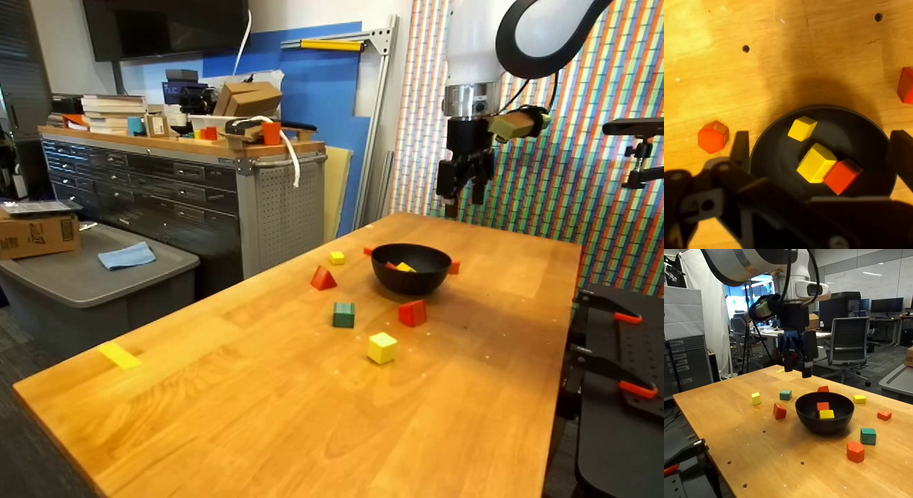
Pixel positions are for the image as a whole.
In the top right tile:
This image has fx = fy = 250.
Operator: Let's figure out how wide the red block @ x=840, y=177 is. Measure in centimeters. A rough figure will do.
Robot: 3 cm
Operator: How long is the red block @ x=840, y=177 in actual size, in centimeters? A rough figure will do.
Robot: 5 cm
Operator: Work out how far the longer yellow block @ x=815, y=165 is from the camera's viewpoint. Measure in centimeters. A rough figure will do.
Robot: 32 cm
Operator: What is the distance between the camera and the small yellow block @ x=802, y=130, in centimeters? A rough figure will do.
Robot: 31 cm
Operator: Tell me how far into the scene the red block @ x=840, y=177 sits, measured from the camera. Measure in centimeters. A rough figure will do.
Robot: 32 cm
